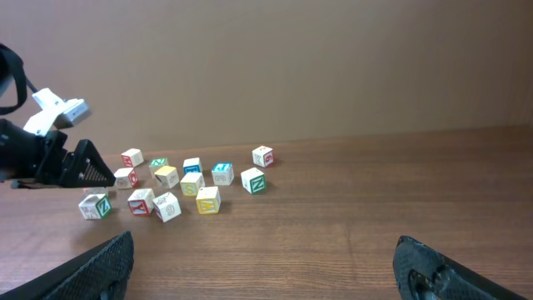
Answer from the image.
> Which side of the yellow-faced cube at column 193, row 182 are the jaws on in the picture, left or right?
right
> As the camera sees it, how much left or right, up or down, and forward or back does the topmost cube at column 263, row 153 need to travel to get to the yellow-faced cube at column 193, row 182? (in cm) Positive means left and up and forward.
[11.8, -4.8, -7.0]
